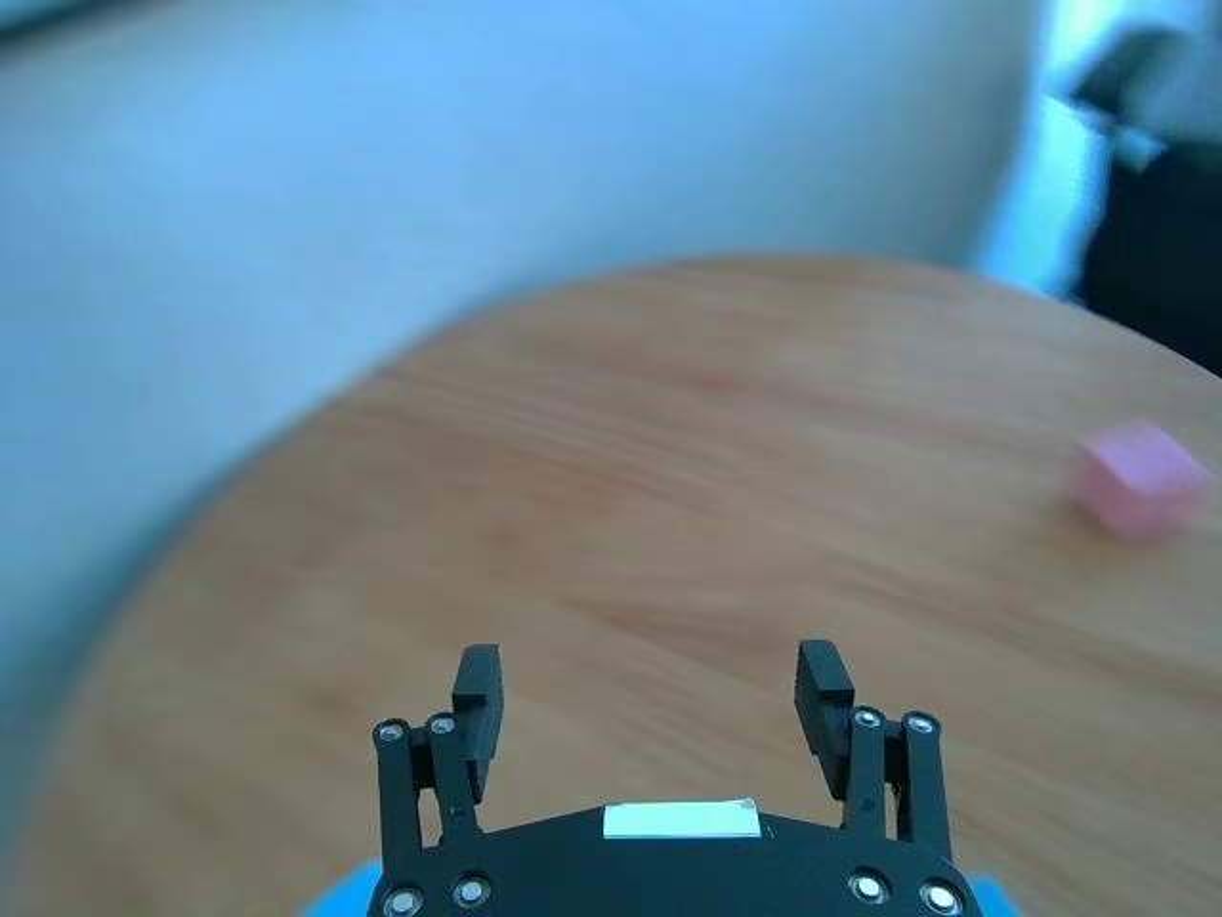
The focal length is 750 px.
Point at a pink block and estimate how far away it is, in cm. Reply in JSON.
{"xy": [1142, 486], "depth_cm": 29.4}
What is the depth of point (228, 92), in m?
0.393
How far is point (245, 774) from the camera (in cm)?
32.3
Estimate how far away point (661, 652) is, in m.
0.323
